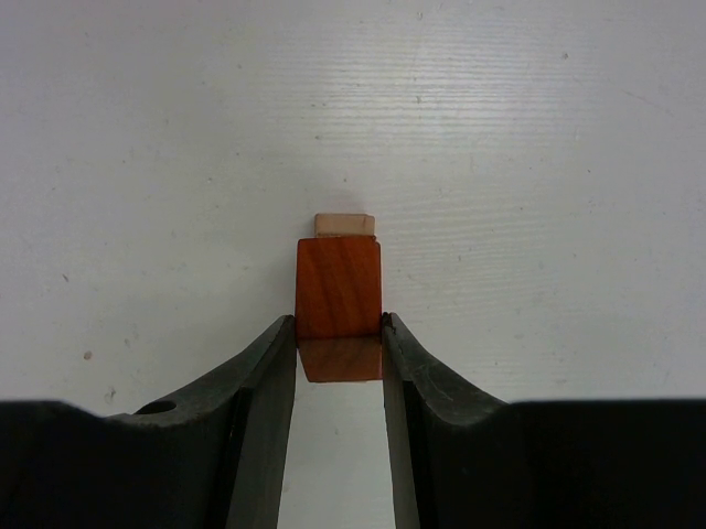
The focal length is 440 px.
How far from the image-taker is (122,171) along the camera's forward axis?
0.782ft

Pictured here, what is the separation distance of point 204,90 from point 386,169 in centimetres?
10.8

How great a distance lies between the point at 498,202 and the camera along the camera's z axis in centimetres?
25.3

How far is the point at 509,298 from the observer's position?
262 millimetres

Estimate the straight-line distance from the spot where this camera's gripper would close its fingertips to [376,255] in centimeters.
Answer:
3.0

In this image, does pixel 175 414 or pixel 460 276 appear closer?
pixel 175 414

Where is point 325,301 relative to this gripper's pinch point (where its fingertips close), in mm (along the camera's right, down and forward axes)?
(-5, -7, 8)

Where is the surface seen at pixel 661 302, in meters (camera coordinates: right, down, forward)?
(0.191, 0.022, 0.268)

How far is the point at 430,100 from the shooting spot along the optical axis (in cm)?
24.3

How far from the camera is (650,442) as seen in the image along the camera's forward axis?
32 millimetres

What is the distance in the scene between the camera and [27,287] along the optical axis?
9.59 inches

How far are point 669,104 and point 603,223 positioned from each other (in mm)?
77

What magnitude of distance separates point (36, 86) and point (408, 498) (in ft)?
0.892

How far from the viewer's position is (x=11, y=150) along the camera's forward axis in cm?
23.3

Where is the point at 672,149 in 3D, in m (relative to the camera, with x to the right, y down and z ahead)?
(0.188, -0.070, 0.255)

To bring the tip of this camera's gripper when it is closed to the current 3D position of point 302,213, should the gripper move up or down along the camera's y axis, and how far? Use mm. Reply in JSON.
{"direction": "up", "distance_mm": 50}

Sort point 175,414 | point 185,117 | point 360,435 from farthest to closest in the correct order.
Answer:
point 360,435 > point 185,117 > point 175,414

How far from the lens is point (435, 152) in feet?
0.811

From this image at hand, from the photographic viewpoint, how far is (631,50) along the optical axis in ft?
0.807

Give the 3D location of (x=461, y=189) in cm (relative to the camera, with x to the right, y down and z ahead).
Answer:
(6.1, -4.5, 25.1)

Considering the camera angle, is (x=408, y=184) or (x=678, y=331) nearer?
(x=408, y=184)

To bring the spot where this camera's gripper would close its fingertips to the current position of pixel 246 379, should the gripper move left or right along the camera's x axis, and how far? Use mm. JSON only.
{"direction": "left", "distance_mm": 17}

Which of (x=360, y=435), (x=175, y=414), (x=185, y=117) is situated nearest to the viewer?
(x=175, y=414)

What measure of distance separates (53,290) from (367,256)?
195 mm

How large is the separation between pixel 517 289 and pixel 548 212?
49 mm

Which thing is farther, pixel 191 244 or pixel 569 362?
pixel 569 362
